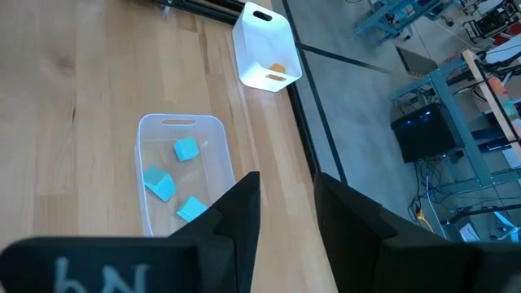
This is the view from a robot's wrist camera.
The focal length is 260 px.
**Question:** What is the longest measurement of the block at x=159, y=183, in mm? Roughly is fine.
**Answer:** 59 millimeters.

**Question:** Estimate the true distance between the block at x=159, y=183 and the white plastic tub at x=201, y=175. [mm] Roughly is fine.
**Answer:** 91 millimeters.

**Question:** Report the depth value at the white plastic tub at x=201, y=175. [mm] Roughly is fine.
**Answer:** 491 millimeters.

